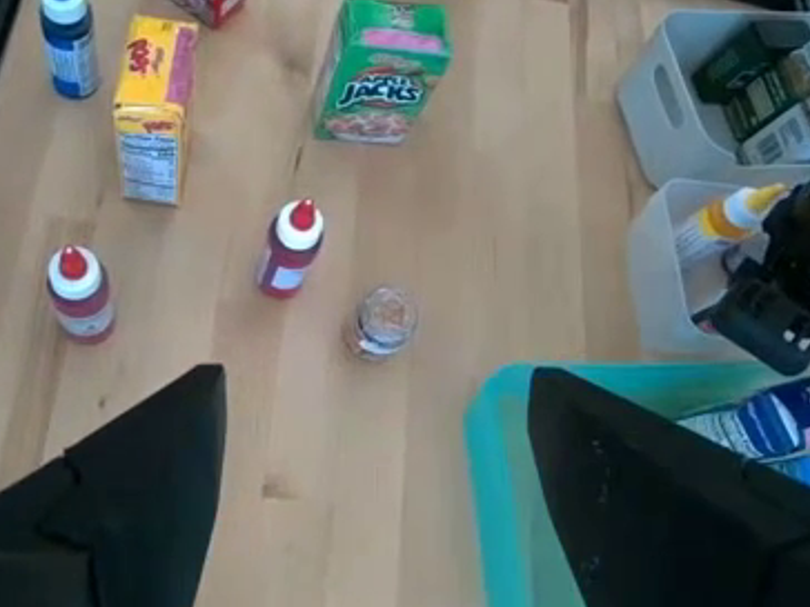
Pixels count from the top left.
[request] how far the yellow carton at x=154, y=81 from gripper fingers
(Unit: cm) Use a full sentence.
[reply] The yellow carton lies roughly 35.4 cm from the fingertips.
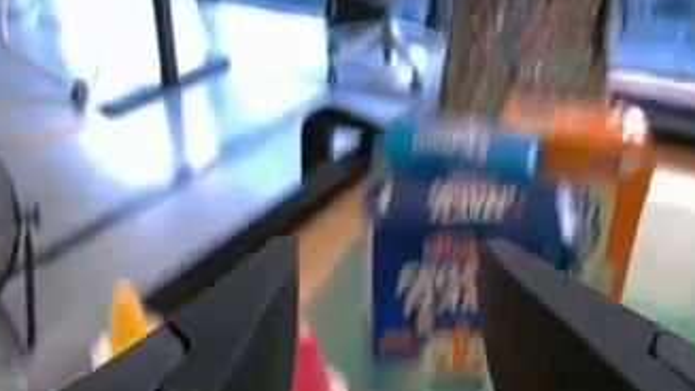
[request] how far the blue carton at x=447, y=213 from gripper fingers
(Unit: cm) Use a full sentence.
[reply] The blue carton at x=447, y=213 lies roughly 15.2 cm from the fingertips.
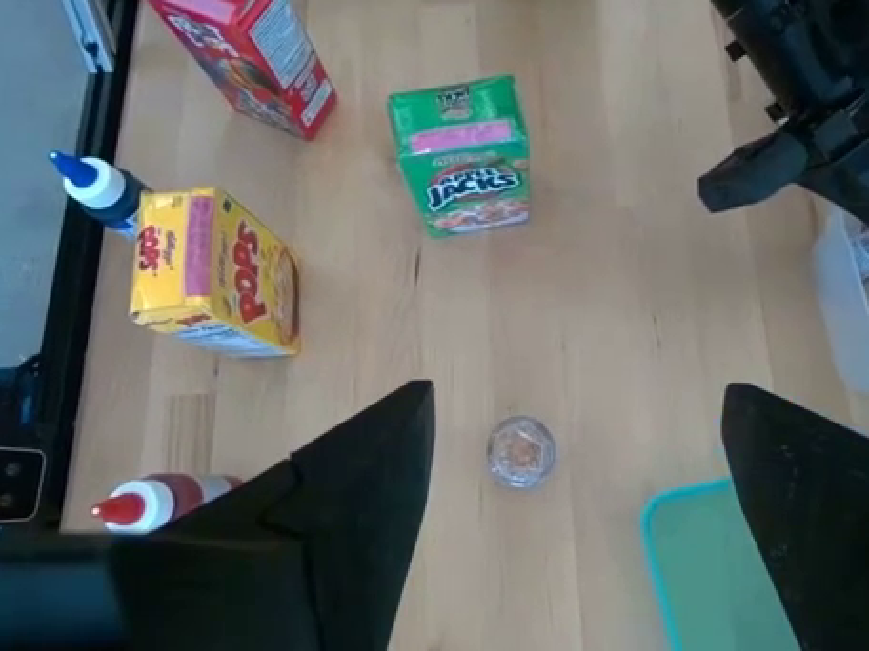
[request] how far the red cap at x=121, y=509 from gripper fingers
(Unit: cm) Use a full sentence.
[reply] The red cap at x=121, y=509 lies roughly 29.1 cm from the fingertips.
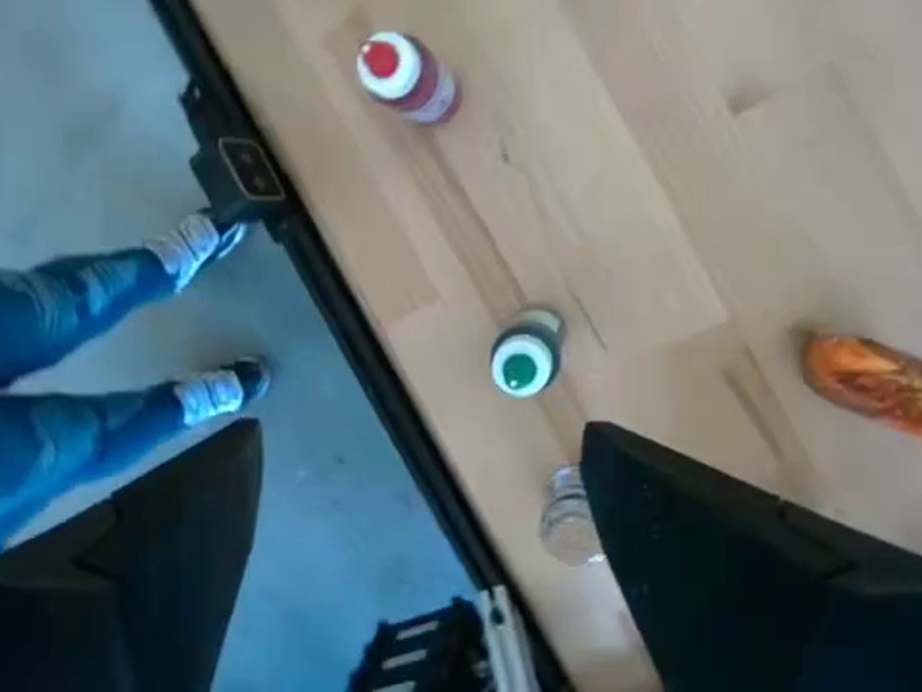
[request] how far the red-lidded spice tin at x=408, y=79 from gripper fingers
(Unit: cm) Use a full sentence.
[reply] The red-lidded spice tin lies roughly 22.8 cm from the fingertips.
